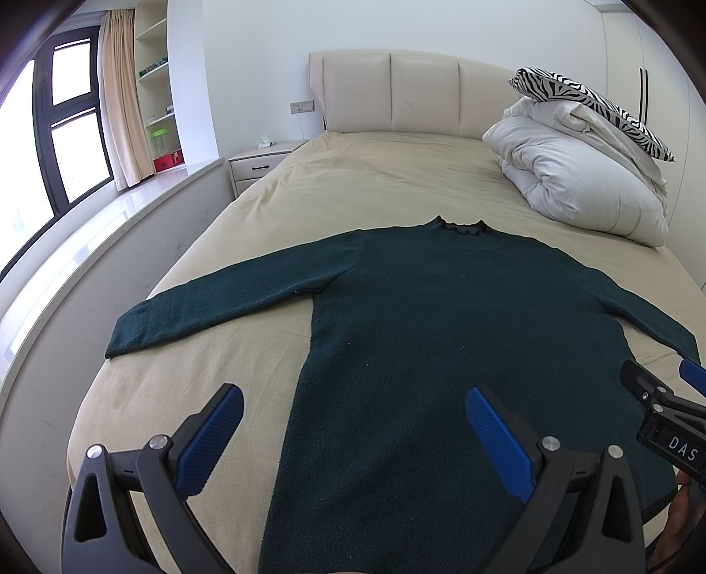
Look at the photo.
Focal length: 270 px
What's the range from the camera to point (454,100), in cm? 127.0cm.
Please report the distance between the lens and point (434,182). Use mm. 702mm.
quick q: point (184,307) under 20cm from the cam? No.
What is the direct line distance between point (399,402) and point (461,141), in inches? 64.0in.
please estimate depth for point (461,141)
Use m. 1.300m.
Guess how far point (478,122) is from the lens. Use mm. 1325mm.
